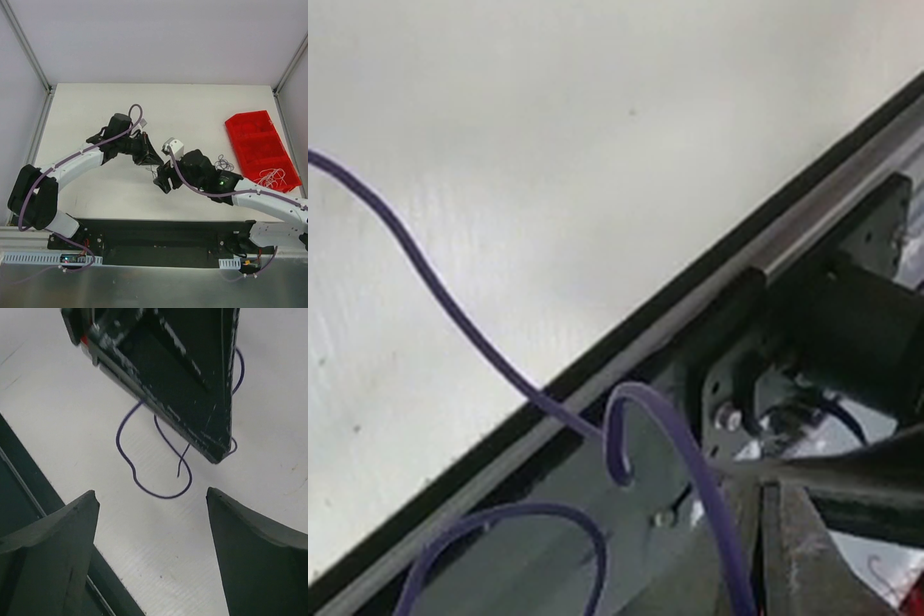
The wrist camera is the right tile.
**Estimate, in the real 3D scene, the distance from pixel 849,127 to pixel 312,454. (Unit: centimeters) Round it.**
31 centimeters

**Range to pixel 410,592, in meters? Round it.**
0.37 meters

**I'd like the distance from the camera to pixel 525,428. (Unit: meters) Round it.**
0.40 meters

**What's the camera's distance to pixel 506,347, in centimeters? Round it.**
37 centimeters

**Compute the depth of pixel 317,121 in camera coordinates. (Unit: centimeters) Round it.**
27 centimeters

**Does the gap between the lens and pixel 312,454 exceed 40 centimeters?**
no

